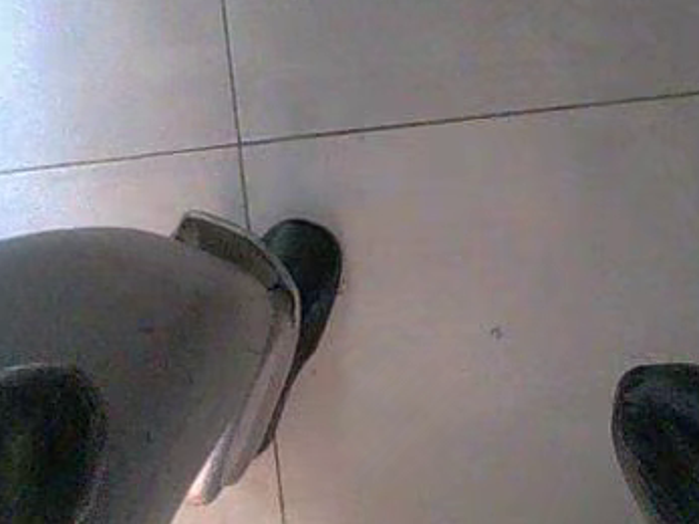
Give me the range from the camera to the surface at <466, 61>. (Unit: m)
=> 0.611 meters
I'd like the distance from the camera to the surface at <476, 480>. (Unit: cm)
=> 61.3 centimeters
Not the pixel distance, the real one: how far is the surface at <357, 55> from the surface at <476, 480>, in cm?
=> 33.1 centimeters
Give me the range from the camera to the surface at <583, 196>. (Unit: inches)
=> 23.7 inches
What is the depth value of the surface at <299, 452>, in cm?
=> 62.3 centimeters
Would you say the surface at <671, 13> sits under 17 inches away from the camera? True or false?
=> False
